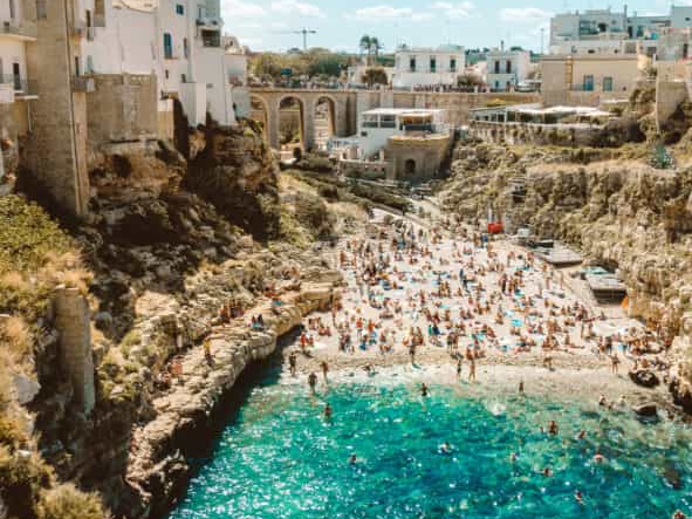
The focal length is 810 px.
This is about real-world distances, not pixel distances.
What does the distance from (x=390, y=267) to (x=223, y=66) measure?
14.0 meters

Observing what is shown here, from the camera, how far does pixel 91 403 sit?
821 inches

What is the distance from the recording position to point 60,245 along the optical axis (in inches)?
986

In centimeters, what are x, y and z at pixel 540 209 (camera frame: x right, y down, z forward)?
(1154, -298, 4702)

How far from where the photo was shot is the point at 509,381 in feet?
95.5

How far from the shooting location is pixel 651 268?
109 ft

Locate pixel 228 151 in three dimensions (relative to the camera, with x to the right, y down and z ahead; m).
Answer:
(-5.78, -5.40, 40.97)

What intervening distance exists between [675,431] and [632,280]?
11.4 m

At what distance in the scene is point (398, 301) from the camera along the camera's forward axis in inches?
1441

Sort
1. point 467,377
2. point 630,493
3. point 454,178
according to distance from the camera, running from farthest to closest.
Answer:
1. point 454,178
2. point 467,377
3. point 630,493

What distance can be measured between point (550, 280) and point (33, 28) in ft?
80.5

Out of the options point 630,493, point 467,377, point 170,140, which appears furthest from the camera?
point 170,140

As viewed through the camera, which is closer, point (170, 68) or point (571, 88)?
point (170, 68)

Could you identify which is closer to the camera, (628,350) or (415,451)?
(415,451)

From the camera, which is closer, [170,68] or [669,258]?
[669,258]

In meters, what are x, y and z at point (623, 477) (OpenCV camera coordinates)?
(7.93, 6.23, 22.72)

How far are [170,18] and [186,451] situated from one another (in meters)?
22.9

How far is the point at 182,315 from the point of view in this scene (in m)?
29.3

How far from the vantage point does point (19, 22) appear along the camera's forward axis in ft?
95.2

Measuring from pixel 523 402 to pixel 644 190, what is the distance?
17181 millimetres

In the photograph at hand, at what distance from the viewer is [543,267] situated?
40663 mm

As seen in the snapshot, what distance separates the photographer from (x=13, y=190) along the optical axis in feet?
89.3

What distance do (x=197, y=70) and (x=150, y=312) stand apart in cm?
1741
